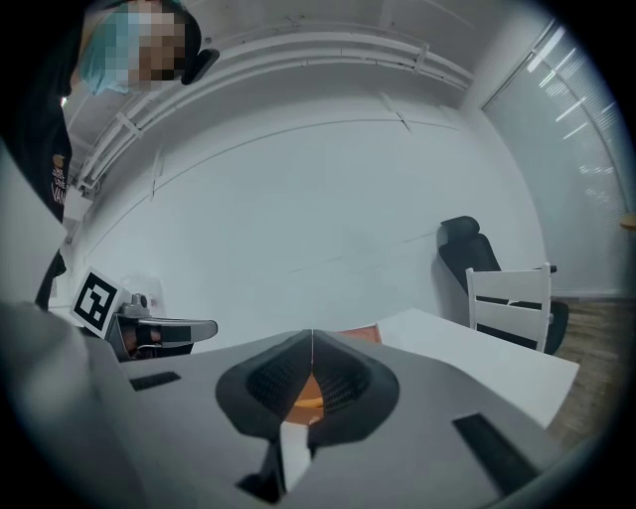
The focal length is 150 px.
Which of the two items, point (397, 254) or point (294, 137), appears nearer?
point (397, 254)

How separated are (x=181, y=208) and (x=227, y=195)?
44.0cm

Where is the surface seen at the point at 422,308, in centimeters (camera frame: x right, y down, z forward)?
(67.2, 34.9, 81.3)

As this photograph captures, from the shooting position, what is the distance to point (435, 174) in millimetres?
925

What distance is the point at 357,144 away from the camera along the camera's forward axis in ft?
3.126

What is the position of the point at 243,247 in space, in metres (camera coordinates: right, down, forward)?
(-0.452, -0.043, 0.866)

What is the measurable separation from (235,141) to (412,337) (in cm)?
163.6

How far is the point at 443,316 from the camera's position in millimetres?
802

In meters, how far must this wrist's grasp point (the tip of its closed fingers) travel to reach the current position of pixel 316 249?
0.760

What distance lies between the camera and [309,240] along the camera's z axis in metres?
0.869

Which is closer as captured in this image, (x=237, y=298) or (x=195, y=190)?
(x=237, y=298)

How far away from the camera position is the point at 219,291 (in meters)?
0.835

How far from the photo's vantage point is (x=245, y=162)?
3.080ft

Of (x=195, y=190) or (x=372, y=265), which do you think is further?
(x=195, y=190)

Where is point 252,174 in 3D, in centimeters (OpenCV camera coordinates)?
(-44.9, -55.3, 92.4)

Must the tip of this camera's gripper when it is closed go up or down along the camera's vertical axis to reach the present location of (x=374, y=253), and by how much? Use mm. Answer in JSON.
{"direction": "up", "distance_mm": 59}

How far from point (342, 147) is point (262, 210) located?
724mm

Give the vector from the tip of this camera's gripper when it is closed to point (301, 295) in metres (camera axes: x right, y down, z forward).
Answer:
(-0.084, 0.184, 0.725)

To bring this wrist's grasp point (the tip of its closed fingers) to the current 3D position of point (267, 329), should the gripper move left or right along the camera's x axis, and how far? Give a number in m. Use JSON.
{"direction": "left", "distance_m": 0.287}

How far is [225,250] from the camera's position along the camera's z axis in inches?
34.04

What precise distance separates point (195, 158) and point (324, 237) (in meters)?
1.340

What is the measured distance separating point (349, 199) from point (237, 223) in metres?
0.729

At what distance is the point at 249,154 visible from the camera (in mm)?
948

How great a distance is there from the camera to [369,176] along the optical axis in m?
0.918

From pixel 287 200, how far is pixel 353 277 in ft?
2.024
